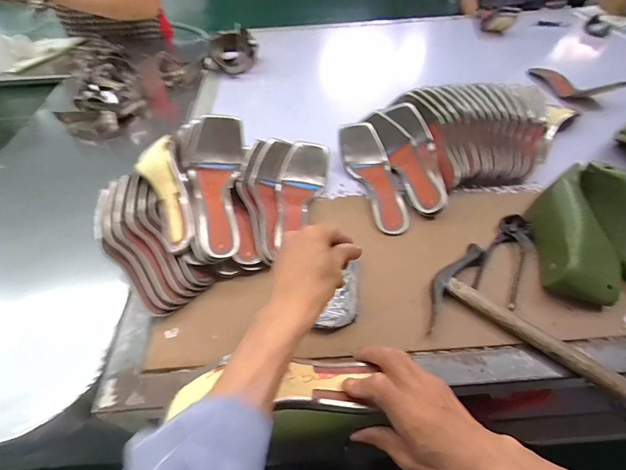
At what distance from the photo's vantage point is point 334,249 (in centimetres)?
35.4

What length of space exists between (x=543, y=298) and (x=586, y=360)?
3.95 inches

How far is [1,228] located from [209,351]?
2.387 feet

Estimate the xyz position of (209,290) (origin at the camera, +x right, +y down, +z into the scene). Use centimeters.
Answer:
(-14.5, 7.7, 49.0)

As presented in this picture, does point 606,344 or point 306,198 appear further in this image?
point 306,198

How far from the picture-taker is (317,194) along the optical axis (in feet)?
2.009

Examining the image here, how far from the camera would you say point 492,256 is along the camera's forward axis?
1.641 ft

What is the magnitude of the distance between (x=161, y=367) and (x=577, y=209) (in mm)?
611

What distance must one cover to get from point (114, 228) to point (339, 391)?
0.396 m

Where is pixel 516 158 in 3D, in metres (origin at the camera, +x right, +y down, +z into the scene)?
(0.367, -0.139, 0.629)

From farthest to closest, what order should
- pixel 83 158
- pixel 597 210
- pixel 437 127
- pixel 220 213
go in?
1. pixel 83 158
2. pixel 437 127
3. pixel 597 210
4. pixel 220 213

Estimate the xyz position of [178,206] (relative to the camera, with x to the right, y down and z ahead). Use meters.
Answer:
(-0.192, -0.041, 0.495)

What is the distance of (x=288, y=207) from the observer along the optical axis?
0.572 meters

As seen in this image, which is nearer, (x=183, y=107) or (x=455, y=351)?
(x=455, y=351)

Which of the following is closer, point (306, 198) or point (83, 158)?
point (306, 198)

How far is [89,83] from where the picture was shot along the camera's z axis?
0.810 m

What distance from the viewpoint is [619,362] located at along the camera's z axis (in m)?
0.399

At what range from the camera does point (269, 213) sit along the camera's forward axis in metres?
0.545

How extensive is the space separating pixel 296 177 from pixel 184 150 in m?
0.187

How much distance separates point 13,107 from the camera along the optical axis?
1.076 m

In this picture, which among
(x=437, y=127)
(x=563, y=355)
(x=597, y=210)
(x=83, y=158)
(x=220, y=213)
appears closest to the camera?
(x=563, y=355)

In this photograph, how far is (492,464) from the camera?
280 mm

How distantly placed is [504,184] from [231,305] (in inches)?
19.90
